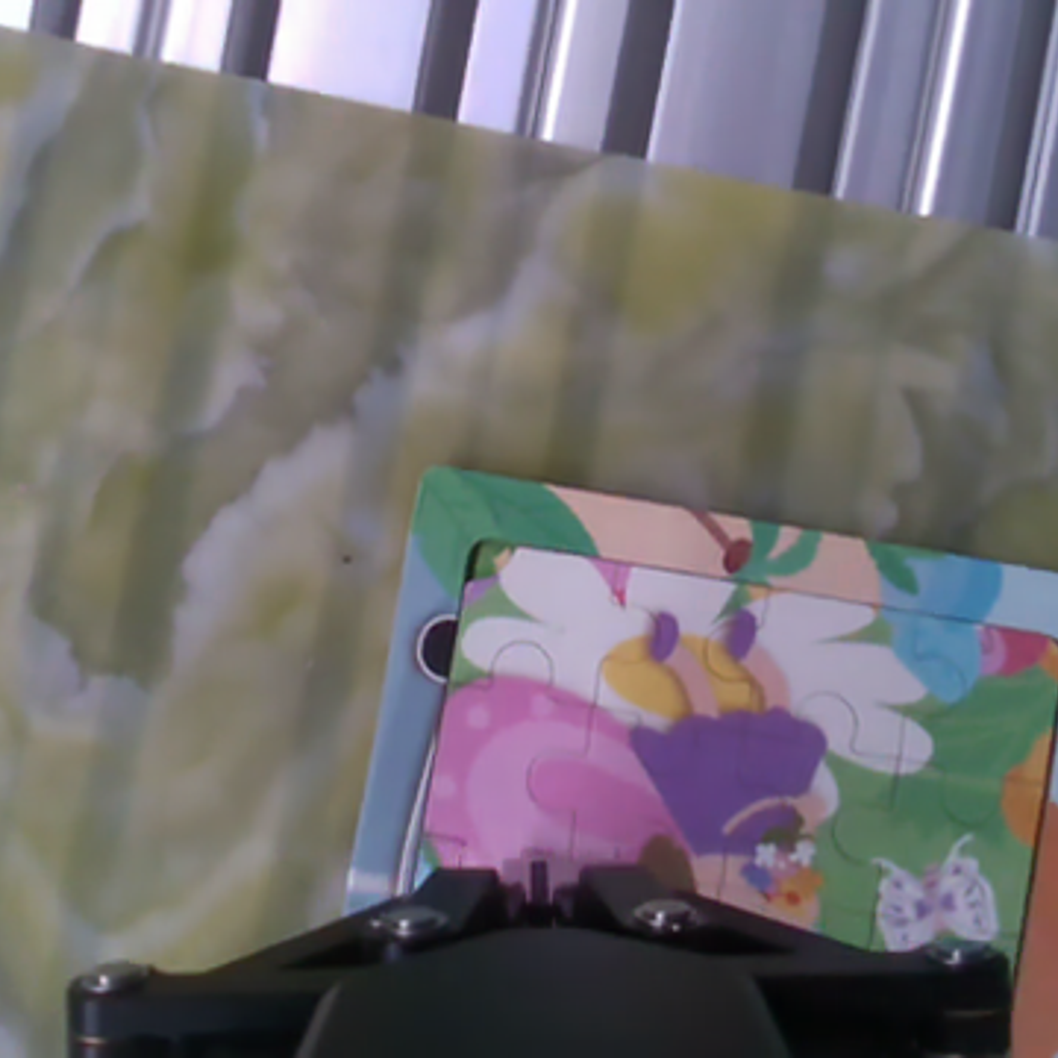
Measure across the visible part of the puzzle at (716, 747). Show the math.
Real size ~ 12.1 cm
Endpoints: (444, 698), (1040, 806)
Size in the image = sqrt((1040 - 444)**2 + (806 - 698)**2) = 606 px
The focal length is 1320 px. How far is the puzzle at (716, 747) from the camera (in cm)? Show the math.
Depth = focal length * real size / size in the image = 1320 * 12.1 / 606 = 26.4 cm
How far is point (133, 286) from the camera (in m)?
0.271
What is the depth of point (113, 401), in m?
0.271
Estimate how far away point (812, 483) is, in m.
0.272
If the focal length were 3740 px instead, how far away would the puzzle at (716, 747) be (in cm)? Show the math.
Depth = focal length * real size / size in the image = 3740 * 12.1 / 606 = 74.7 cm
